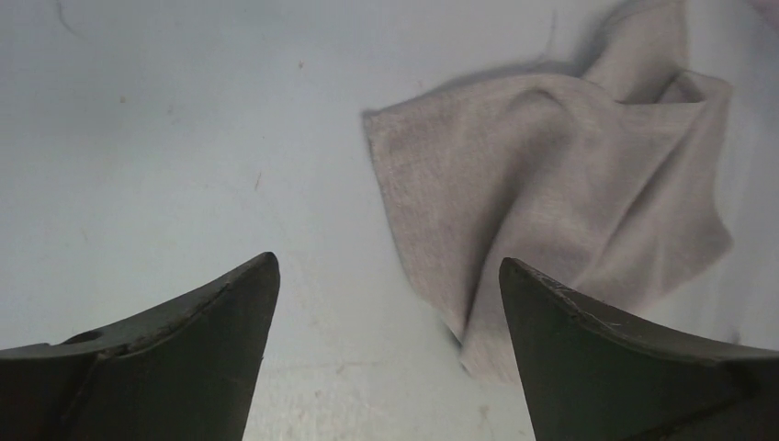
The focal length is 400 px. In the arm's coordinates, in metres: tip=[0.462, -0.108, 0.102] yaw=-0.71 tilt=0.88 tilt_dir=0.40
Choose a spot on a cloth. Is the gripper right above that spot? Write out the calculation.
Cloth: pixel (545, 169)
Going straight down, the gripper lands at: (315, 237)
Error right in the image ≈ 0.164 m
Error up in the image ≈ 0.039 m
Image right, in the arm's axes = (cos(yaw), sin(yaw)) = (cos(-0.71), sin(-0.71)) = (0.758, -0.652)
Image up, in the arm's axes = (-sin(yaw), cos(yaw)) = (0.652, 0.758)
Move = error right × image right + error up × image up = 0.164 × (0.758, -0.652) + 0.039 × (0.652, 0.758) = (0.150, -0.077) m
Goal = tip + move = (0.462, -0.108) + (0.150, -0.077) = (0.612, -0.185) m
Length of the move = √(0.150² + (-0.077)²) = 0.169 m
Lined up (within 0.02 m)? 0.169 ≥ 0.02, so no
